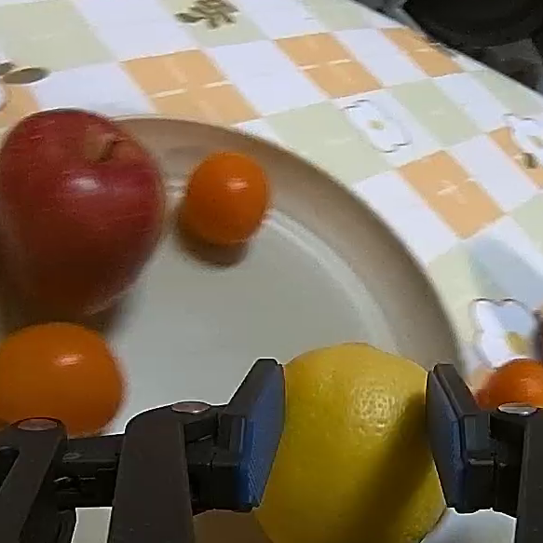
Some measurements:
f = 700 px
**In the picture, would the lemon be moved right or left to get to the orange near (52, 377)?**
Left.

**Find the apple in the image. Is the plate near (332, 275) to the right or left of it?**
Right.

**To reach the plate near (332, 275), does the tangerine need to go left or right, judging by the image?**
Right.

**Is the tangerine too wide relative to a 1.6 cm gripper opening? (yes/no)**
Yes.

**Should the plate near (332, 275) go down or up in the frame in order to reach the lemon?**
Down.

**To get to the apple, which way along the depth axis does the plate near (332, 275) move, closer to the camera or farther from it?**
Closer.

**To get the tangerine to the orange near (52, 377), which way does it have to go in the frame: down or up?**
Down.

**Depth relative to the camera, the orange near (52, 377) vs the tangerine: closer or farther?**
Closer.

